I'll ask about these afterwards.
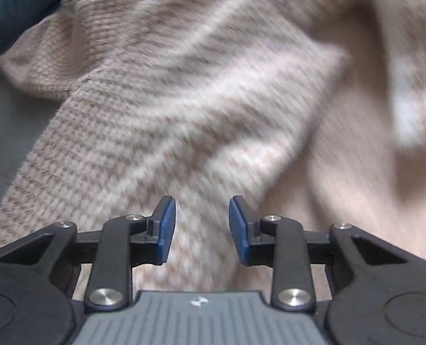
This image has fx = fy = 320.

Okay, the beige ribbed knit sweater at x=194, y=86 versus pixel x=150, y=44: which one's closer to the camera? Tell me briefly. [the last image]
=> the beige ribbed knit sweater at x=194, y=86
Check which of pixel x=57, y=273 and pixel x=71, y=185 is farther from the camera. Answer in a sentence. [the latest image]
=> Pixel x=71, y=185 is deeper.
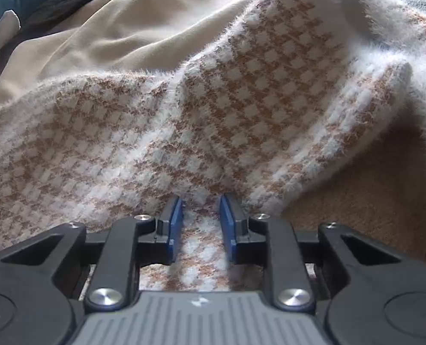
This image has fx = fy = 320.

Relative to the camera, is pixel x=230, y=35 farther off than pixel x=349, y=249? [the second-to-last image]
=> Yep
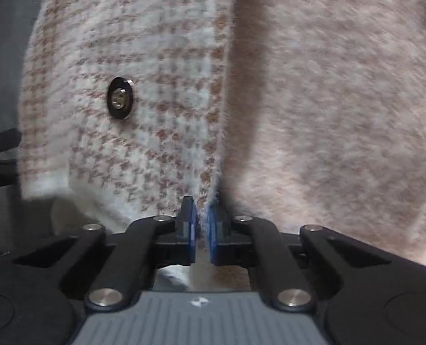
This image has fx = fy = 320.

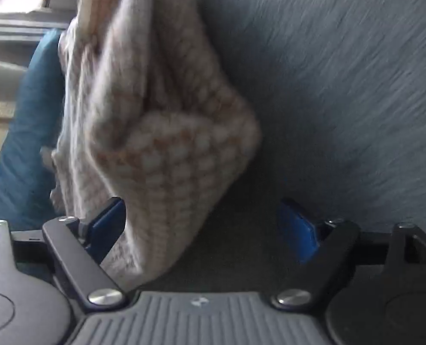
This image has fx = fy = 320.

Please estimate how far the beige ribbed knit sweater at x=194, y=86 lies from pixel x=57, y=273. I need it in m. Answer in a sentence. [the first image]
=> I get 0.254 m.
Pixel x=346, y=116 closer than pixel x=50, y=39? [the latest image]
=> Yep
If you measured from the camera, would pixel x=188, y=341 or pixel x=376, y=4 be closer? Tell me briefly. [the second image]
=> Going with pixel x=188, y=341.
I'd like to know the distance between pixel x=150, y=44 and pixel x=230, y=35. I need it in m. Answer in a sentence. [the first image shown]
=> It's about 0.101 m.
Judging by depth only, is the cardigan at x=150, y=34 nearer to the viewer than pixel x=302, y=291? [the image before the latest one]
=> Nope
